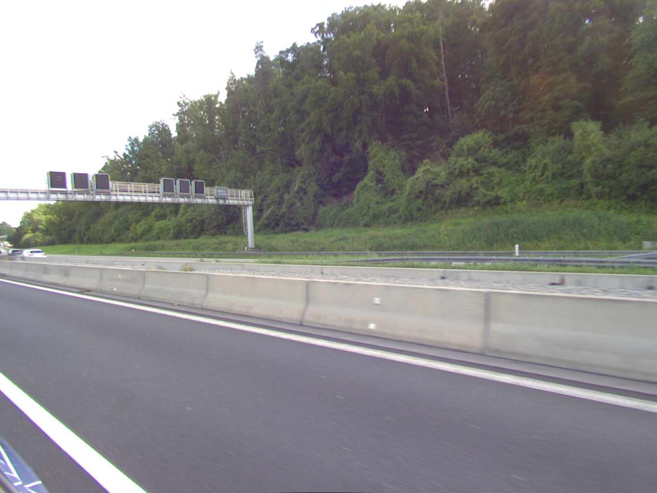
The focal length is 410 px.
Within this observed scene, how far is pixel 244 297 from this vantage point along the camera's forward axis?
9.24 metres

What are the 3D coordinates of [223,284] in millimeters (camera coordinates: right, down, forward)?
(-2507, 877, 9801)

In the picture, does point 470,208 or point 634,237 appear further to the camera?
point 470,208

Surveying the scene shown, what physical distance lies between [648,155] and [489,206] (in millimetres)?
14002

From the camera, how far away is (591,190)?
3835cm

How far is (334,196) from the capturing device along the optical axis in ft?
224

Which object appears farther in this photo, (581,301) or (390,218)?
(390,218)

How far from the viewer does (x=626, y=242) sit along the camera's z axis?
3124cm

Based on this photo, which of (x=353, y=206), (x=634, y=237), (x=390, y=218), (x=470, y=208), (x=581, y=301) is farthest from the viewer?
(x=353, y=206)

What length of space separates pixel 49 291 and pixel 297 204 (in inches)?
1887

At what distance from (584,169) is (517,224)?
919cm

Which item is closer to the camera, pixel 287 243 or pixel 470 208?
pixel 470 208

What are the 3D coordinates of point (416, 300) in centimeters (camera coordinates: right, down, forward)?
(137, 81, 638)

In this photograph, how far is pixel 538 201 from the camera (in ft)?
137

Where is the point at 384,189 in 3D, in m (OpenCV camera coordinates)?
(7.92, -7.86, 58.04)

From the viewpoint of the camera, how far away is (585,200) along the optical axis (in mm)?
39604

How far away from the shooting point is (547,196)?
41.1 metres

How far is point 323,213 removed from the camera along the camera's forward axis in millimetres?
60441

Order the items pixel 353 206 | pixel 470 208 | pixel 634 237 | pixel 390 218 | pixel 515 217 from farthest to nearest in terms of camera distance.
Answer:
pixel 353 206, pixel 390 218, pixel 470 208, pixel 515 217, pixel 634 237

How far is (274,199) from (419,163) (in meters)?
24.1

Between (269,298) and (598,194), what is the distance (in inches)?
1567

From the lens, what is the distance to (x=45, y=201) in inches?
1465

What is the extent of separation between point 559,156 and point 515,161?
428 centimetres
